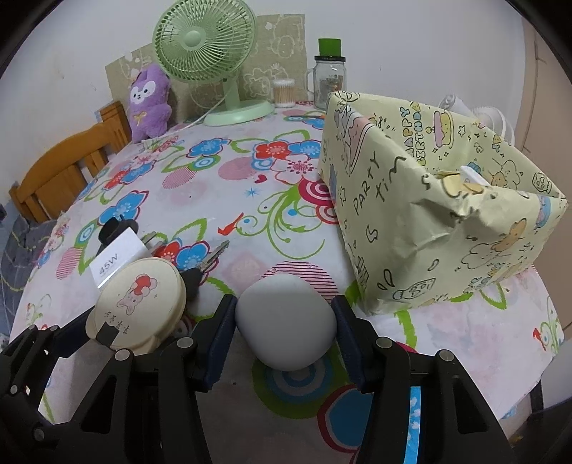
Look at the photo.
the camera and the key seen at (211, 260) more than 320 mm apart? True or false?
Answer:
False
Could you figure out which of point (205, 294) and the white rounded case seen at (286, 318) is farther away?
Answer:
Point (205, 294)
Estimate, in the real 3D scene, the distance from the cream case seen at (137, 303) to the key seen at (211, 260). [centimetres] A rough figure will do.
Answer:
~7 cm
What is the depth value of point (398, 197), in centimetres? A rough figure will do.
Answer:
~7 cm
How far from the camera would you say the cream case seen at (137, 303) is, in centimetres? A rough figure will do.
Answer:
~11 cm
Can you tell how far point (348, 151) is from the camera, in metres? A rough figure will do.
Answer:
~0.12 m
